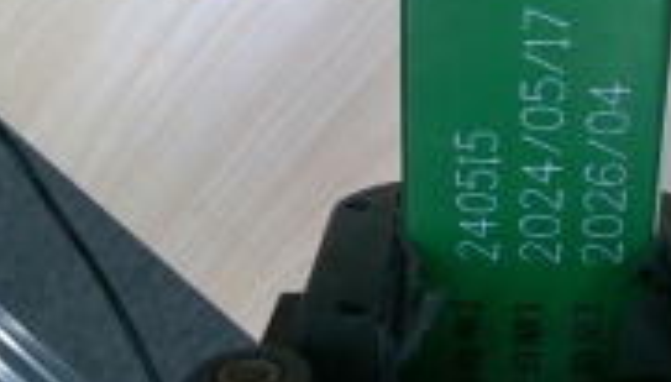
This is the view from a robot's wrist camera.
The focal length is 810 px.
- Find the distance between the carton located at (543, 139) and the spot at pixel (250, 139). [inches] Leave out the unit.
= 11.5
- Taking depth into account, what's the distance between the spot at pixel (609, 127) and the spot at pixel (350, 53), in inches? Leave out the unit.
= 10.7
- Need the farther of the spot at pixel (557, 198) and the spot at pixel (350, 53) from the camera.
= spot at pixel (350, 53)
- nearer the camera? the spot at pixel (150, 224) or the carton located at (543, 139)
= carton located at (543, 139)
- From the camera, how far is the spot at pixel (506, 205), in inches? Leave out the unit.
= 3.5
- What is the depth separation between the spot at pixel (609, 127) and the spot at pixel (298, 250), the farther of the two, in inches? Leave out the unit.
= 11.6
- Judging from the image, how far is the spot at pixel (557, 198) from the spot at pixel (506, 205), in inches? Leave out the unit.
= 0.2
